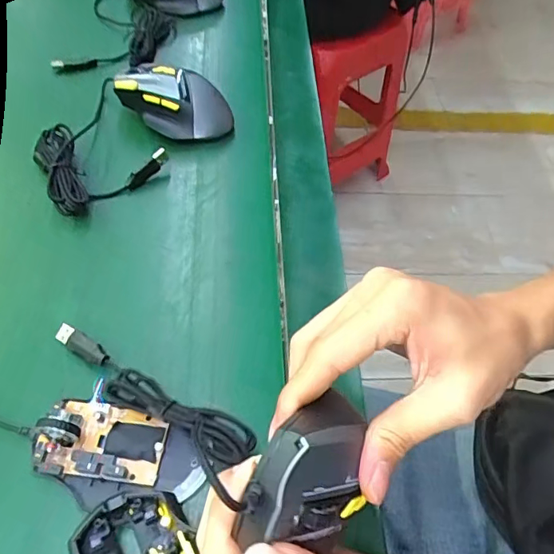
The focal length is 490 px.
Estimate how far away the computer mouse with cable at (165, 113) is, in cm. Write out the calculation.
Edge pixels: (46, 192), (219, 91)
Real size ≈ 18.8 cm
Size in pixels = √((219 - 46)² + (192 - 91)²) = 200 px
Depth = focal length × real size / size in pixels = 490 × 18.8 / 200 = 46.1 cm
